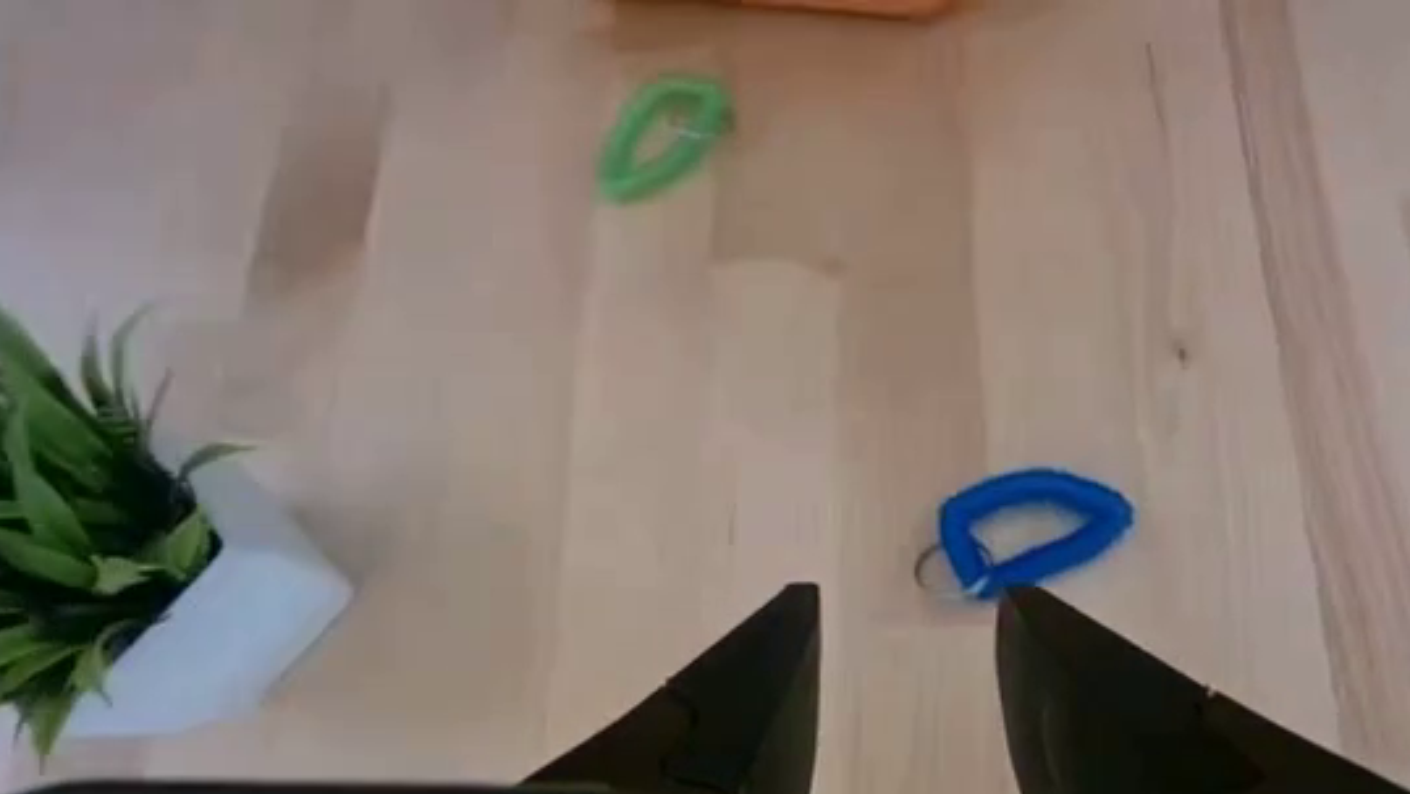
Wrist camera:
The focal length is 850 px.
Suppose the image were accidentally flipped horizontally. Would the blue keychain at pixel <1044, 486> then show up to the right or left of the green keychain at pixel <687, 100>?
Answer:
Left.
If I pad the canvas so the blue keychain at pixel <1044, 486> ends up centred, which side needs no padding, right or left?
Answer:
Left.
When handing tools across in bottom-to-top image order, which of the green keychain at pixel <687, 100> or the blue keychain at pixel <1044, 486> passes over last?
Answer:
The green keychain.
